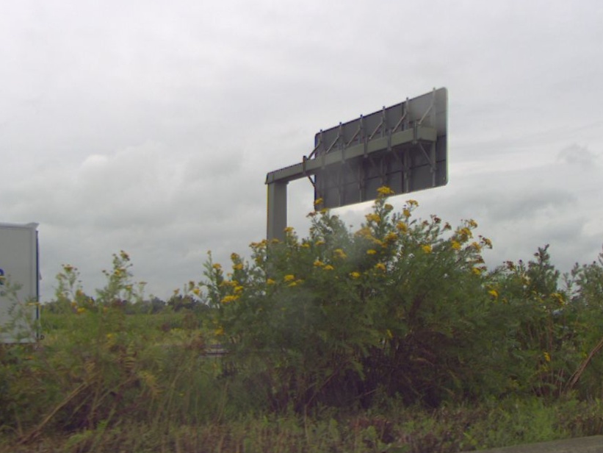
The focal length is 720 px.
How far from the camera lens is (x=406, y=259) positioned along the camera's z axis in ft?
17.3

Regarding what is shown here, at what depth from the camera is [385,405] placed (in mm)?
4591

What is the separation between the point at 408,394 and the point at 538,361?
111 cm

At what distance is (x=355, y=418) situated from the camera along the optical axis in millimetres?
3741

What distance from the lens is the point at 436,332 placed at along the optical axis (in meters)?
4.93

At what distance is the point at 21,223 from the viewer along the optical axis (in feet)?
47.9

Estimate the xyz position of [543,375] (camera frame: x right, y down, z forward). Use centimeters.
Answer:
(186, 112, 580)

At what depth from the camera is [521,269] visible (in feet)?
19.7

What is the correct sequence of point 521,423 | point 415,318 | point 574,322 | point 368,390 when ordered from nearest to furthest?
point 521,423 → point 368,390 → point 415,318 → point 574,322

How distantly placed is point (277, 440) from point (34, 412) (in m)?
1.28

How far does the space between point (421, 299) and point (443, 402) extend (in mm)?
656

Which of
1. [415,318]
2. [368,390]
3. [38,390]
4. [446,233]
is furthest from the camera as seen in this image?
[446,233]

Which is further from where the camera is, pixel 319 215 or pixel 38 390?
pixel 319 215

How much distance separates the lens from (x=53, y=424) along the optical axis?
3.44 m

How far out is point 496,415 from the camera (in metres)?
4.49

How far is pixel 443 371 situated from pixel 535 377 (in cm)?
98

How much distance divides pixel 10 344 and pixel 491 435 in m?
2.33

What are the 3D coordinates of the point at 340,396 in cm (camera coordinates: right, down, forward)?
(24, 102, 451)

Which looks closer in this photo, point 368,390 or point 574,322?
point 368,390

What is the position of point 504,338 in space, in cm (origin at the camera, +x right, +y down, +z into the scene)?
(143, 77, 528)

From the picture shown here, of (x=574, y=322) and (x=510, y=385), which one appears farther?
(x=574, y=322)

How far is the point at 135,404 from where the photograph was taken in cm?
372

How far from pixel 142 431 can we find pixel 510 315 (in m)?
2.60
